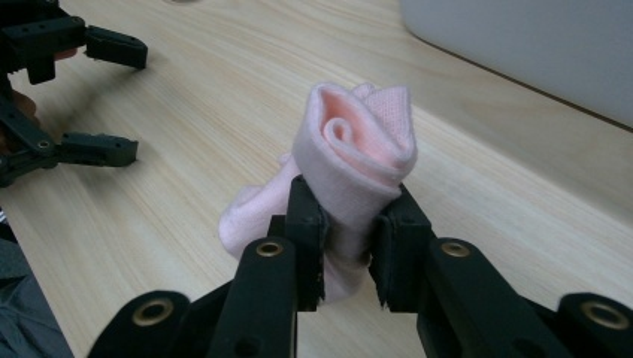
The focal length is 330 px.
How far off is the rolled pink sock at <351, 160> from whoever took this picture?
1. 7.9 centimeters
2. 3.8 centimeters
1. 7.9 centimeters
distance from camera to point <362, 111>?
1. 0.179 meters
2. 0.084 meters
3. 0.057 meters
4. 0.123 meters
2. 0.084 meters
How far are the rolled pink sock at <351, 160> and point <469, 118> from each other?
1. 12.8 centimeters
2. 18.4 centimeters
1. 12.8 centimeters
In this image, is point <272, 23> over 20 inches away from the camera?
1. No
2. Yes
1. No
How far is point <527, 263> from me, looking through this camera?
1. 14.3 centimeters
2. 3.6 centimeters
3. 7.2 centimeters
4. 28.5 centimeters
1. 14.3 centimeters
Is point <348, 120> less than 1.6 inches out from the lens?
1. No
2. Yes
1. No
